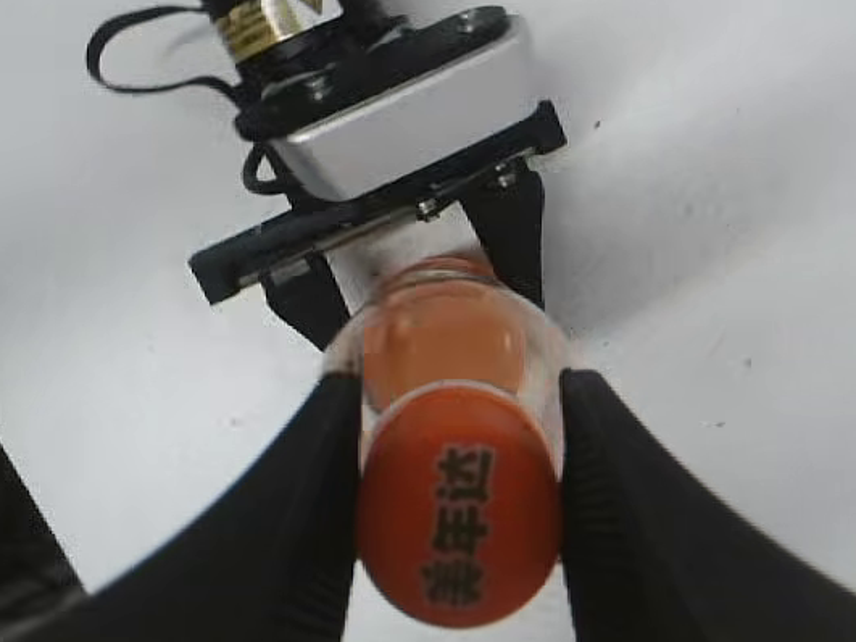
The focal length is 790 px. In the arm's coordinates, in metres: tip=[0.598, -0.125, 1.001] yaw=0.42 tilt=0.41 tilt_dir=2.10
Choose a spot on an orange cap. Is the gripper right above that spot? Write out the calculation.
Orange cap: at (460, 525)
Where the gripper would land: (463, 438)
Error right in the image ~ 0.000 m
Error up in the image ~ -0.007 m
Image right, in the arm's axes = (cos(yaw), sin(yaw)) = (cos(0.42), sin(0.42)) = (0.913, 0.408)
Image up, in the arm's axes = (-sin(yaw), cos(yaw)) = (-0.408, 0.913)
Move = error right * image right + error up * image up = 0.000 * (0.913, 0.408) + (-0.007) * (-0.408, 0.913) = (0.003, -0.006) m
Goal = tip + move = (0.598, -0.125) + (0.003, -0.006) = (0.601, -0.131) m
Distance to move = sqrt(0.003**2 + (-0.006)**2) = 0.007 m
Lined up (within 0.02 m)? 0.007 < 0.02, so yes
